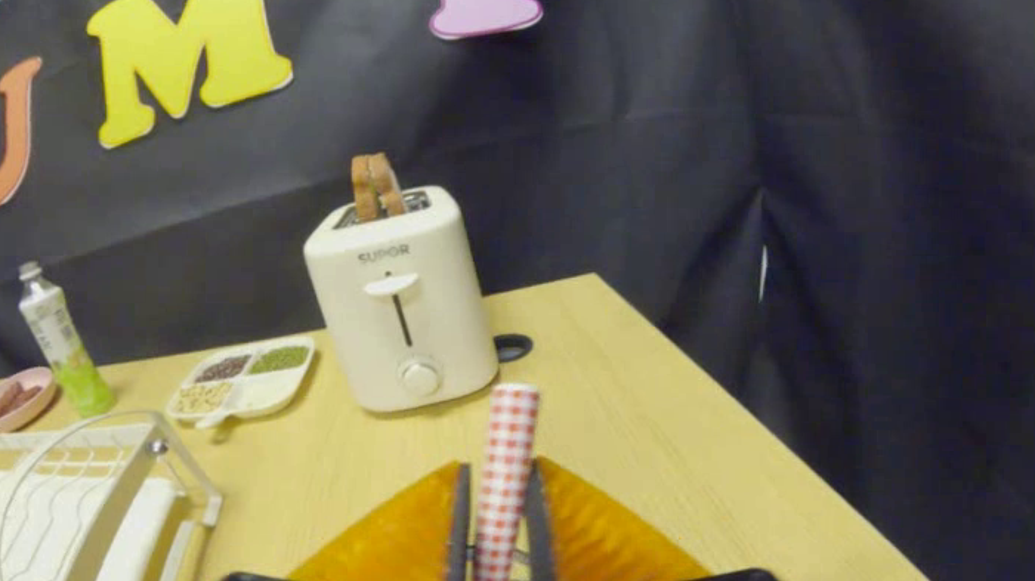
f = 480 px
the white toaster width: 11.4 centimetres.
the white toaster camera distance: 31.4 centimetres.
